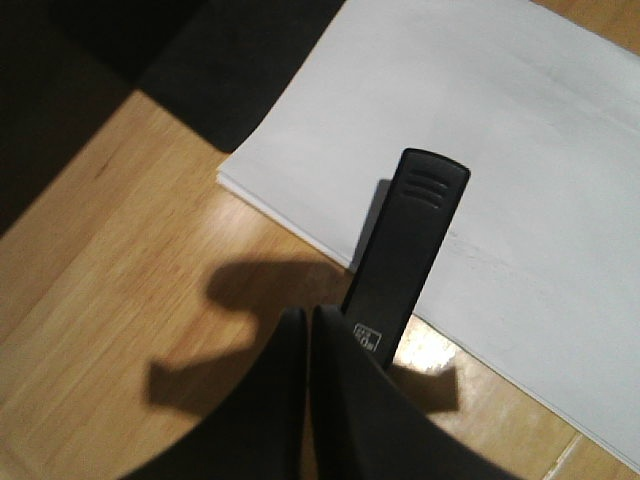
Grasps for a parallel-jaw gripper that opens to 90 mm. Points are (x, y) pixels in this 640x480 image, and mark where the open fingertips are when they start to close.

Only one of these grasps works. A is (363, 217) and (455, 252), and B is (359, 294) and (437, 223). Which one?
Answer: A

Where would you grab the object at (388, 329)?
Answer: [[350, 238], [449, 280]]

